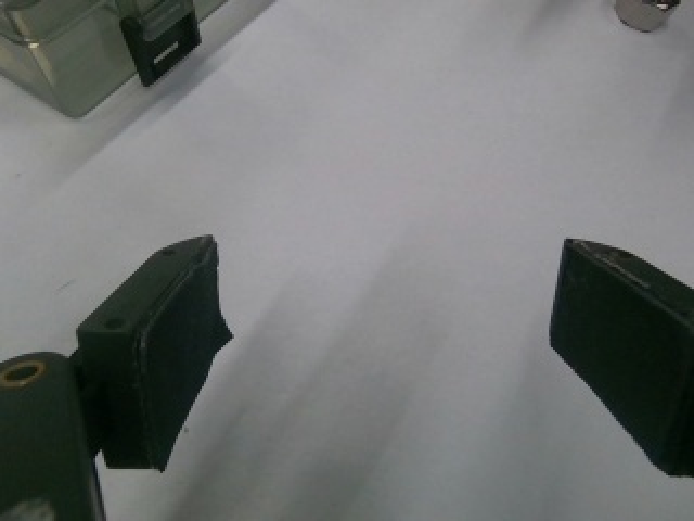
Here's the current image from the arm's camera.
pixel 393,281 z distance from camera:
5.6 inches
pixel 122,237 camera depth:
5.4 inches
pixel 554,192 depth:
6.6 inches
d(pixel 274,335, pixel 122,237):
2.1 inches
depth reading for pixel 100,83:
5.9 inches
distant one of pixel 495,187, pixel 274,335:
pixel 495,187
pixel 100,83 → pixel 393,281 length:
4.5 inches
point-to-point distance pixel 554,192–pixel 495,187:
0.9 inches
